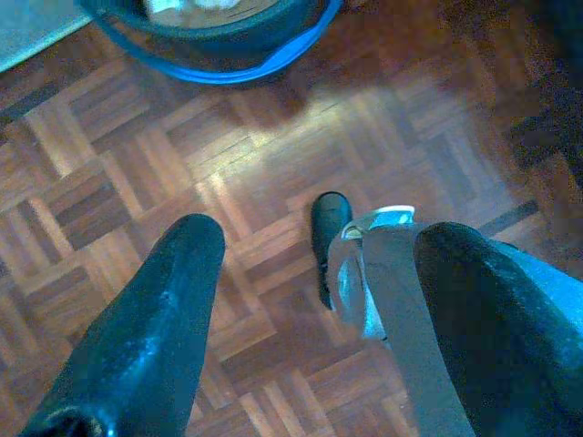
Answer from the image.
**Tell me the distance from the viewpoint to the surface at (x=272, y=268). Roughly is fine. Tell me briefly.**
In camera coordinates, the surface at (x=272, y=268) has a depth of 635 mm.

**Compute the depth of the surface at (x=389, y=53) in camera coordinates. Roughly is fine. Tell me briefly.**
The surface at (x=389, y=53) has a depth from the camera of 600 mm.

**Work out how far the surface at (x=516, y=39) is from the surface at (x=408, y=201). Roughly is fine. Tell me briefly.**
Measured in 3D, the distance from the surface at (x=516, y=39) to the surface at (x=408, y=201) is 319 mm.

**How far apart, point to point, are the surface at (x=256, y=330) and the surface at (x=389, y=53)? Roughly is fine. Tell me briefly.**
The distance of the surface at (x=256, y=330) from the surface at (x=389, y=53) is about 524 mm.

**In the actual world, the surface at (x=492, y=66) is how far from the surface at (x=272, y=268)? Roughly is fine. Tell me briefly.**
The surface at (x=492, y=66) and the surface at (x=272, y=268) sit about 500 mm from each other.

